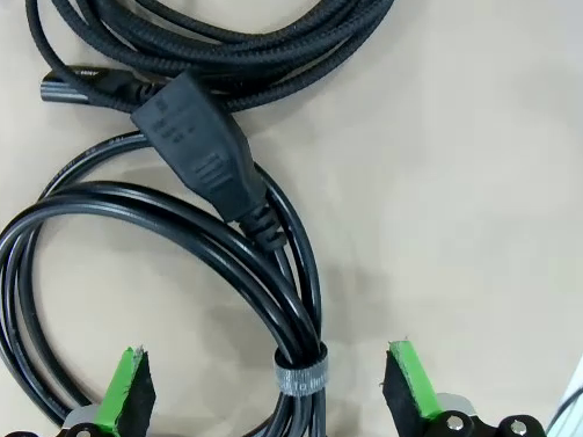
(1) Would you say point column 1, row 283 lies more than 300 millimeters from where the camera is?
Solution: no
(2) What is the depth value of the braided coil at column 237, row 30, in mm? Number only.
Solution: 138
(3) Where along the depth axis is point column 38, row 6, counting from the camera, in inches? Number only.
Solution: 5.2
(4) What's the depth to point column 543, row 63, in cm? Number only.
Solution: 14.3
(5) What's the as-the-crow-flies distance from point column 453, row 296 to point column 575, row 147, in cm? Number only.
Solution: 8.6
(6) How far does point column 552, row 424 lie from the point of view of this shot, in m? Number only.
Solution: 0.370
